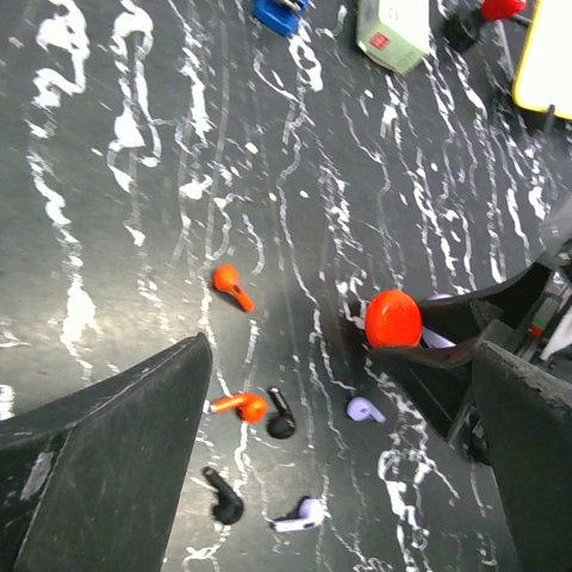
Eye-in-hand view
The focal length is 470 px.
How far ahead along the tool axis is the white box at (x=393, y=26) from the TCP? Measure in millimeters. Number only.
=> 322
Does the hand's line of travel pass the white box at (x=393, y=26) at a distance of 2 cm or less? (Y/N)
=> N.
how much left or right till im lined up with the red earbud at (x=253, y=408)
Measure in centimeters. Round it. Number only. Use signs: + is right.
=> -5
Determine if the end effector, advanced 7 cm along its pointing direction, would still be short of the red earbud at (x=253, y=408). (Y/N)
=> N.
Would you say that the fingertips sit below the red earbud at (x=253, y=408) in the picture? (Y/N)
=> N.
